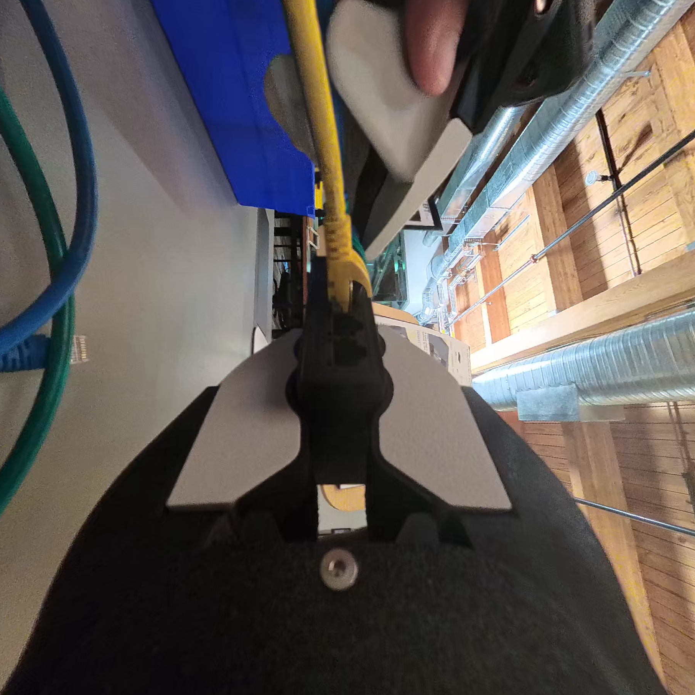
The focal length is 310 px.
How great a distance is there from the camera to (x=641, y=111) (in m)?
2.677

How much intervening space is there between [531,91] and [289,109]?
14.5cm

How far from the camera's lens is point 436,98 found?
4.16 inches

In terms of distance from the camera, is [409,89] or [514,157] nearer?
[409,89]

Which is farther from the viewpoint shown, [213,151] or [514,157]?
[514,157]

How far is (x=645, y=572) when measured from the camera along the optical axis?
2.577m

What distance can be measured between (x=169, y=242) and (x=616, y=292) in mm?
2902

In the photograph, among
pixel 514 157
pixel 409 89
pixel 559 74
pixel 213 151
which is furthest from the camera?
pixel 514 157

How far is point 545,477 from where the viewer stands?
6.8 cm

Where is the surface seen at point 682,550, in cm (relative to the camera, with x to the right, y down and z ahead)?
(250.0, 153.4, 233.1)

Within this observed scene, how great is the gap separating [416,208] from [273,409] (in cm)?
9.1

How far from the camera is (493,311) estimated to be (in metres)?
4.532

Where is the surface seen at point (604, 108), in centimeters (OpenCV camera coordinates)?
(240.9, -224.2, 303.8)

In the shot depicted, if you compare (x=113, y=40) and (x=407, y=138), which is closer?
(x=407, y=138)

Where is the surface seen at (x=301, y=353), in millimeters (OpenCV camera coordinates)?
(-14, 2, 89)

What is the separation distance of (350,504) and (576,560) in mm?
434

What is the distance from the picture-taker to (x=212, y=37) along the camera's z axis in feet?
0.731

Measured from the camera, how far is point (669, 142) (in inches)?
86.44

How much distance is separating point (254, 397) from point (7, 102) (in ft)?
0.409

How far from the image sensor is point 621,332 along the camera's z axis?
196.4 cm

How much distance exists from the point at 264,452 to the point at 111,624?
0.118 feet

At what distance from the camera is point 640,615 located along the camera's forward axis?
8.260 ft

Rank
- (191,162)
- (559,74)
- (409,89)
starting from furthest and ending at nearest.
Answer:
1. (191,162)
2. (559,74)
3. (409,89)
